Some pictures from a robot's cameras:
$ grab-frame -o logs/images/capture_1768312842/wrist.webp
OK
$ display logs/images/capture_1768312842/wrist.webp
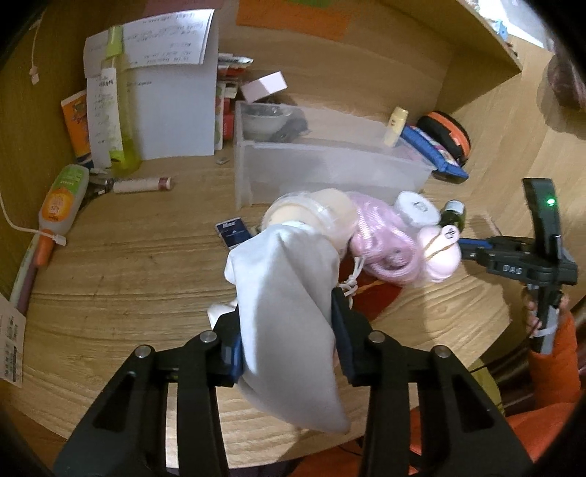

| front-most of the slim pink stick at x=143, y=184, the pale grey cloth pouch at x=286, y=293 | The pale grey cloth pouch |
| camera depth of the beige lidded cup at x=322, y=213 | 15.1 cm |
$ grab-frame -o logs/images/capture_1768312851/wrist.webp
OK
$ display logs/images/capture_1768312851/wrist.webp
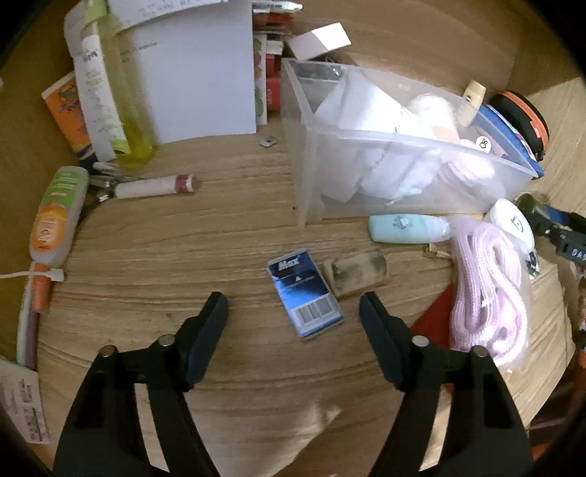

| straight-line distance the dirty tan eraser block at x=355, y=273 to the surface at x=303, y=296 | 3.4 cm |
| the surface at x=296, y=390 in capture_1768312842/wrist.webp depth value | 7.5 cm |
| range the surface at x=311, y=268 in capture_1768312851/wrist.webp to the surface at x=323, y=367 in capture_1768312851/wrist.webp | 5.9 cm |
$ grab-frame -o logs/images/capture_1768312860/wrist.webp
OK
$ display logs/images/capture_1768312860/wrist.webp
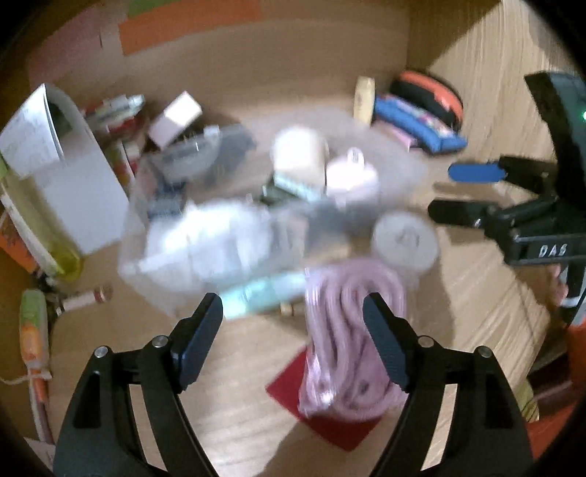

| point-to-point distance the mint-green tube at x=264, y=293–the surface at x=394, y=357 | 11.9 cm |
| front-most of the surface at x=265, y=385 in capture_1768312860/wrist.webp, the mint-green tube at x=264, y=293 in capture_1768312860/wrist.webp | The surface at x=265, y=385 in capture_1768312860/wrist.webp |
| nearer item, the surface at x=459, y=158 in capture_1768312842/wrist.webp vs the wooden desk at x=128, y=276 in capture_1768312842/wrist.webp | The wooden desk at x=128, y=276 in capture_1768312842/wrist.webp |
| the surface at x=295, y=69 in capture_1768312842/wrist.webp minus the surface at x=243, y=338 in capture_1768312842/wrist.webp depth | 27.0 cm |
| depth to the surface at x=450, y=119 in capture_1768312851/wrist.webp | 17.6 cm |
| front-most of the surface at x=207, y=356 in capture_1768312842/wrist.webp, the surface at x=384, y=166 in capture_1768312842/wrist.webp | The surface at x=207, y=356 in capture_1768312842/wrist.webp |
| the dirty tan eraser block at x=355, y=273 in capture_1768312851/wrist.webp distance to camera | 12.8 cm |
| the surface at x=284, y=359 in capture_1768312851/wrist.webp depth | 10.9 cm |
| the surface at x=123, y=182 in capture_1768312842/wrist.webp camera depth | 21.7 cm |
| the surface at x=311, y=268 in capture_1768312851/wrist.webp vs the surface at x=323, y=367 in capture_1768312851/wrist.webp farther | The surface at x=311, y=268 in capture_1768312851/wrist.webp |
